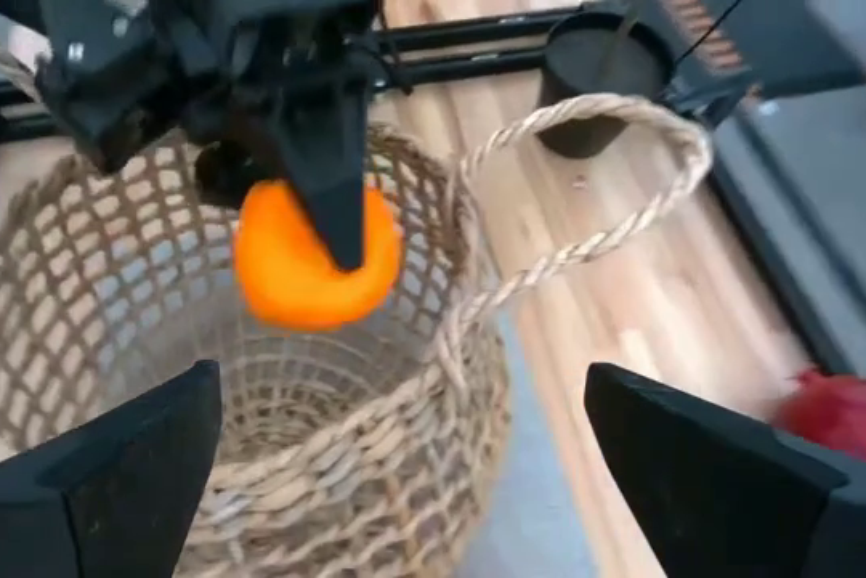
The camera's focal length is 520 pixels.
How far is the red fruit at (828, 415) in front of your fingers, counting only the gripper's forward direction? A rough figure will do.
Around 223 millimetres forward.

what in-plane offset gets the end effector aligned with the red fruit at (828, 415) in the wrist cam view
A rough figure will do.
Slide 325 millimetres right and 158 millimetres down.

